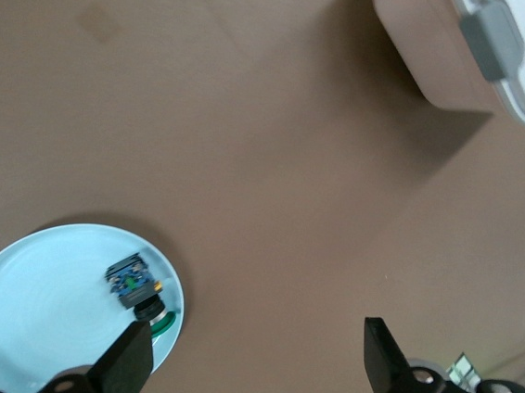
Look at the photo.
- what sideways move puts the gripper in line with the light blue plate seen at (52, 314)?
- Left 211 mm.
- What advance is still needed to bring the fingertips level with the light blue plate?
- 171 mm.
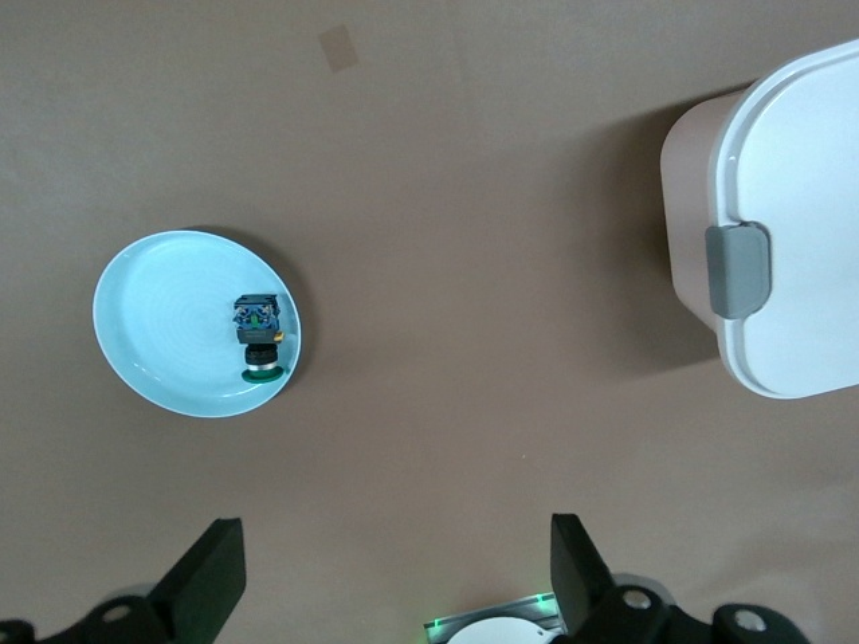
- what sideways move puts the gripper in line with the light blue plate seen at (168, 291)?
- Left 235 mm.
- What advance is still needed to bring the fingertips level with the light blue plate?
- 319 mm.
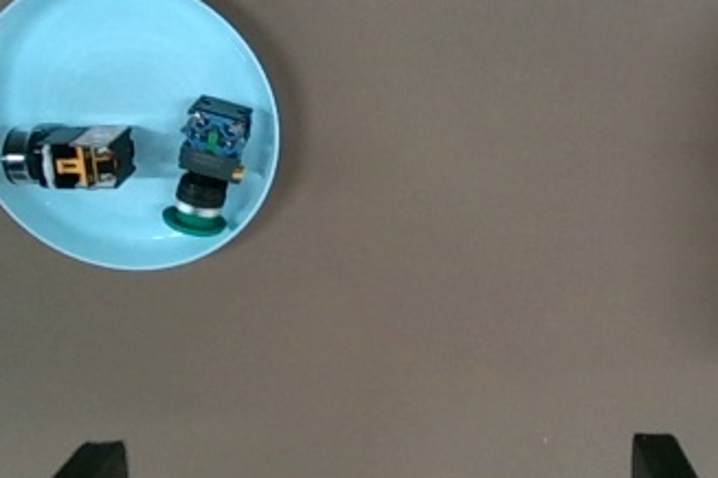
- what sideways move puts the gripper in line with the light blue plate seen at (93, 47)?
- Left 196 mm.
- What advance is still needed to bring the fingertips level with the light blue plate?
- 348 mm.
